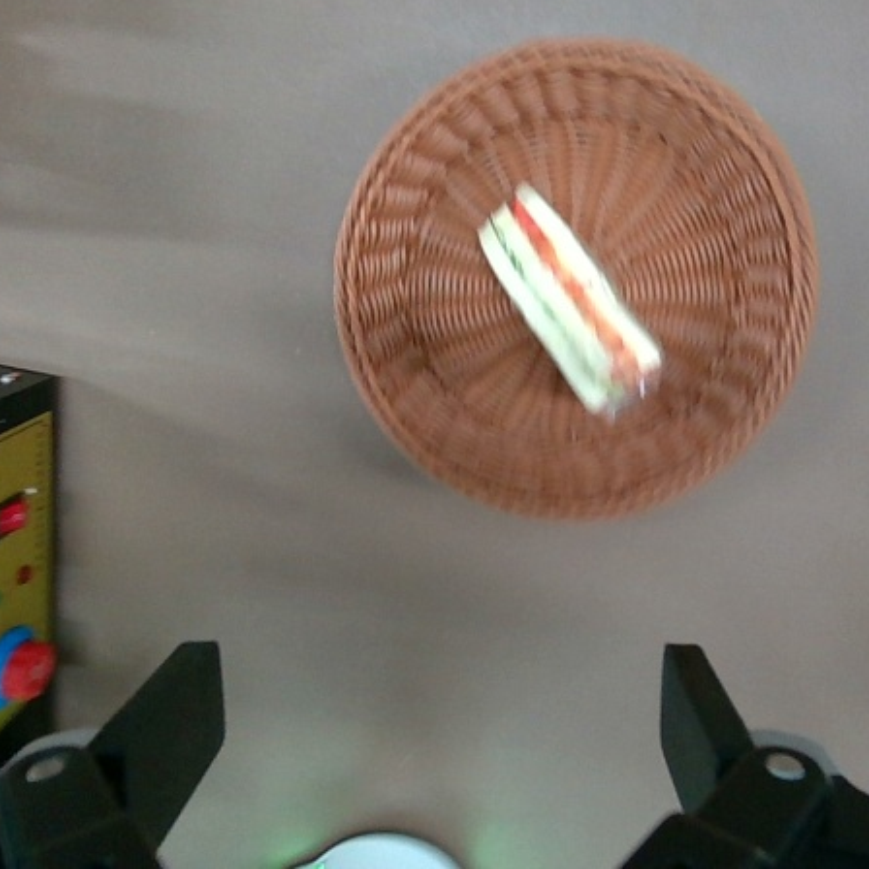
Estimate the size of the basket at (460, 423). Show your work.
Actual size ≈ 29.1 cm
Edges: (431, 474), (722, 86)
Size in pixels = √((722 - 431)² + (474 - 86)²) = 485 px
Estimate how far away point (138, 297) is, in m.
0.52
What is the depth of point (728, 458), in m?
0.48
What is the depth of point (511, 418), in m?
0.53
